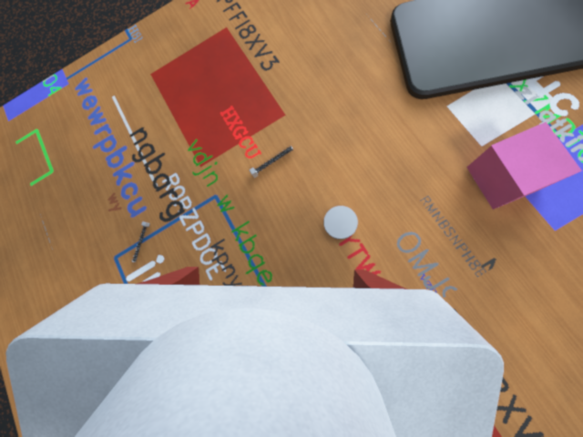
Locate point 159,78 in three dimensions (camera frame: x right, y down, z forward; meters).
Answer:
(-0.102, -0.108, 0.228)

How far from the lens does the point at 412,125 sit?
192mm

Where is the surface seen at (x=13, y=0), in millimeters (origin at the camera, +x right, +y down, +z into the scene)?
(-1322, -1036, 1398)

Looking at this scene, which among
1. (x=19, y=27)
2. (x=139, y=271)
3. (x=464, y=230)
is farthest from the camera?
(x=19, y=27)

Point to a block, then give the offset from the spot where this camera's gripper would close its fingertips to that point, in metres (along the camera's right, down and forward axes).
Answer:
(522, 166), offset (0.125, -0.060, -0.015)

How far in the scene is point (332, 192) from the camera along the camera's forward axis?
18.9 cm

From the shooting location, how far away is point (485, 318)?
0.532 ft

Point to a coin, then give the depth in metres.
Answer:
[341,222], 0.182 metres

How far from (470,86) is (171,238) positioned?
0.216m

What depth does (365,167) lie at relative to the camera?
190mm

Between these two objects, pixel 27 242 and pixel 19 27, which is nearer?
pixel 27 242

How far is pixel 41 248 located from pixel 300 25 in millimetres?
249

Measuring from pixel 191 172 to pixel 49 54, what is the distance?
1.624 meters

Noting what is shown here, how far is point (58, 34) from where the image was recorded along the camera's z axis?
131.0 cm

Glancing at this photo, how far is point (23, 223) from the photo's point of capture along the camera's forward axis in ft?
0.713

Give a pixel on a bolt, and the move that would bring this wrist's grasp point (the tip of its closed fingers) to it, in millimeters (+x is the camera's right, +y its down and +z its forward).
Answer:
(269, 162), offset (-6, -70, 33)

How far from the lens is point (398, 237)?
178 mm

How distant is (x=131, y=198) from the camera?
0.686 feet

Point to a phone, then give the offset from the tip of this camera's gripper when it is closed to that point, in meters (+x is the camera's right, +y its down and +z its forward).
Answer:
[485,43], offset (0.132, -0.145, 0.025)

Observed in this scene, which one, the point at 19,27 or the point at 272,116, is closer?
the point at 272,116
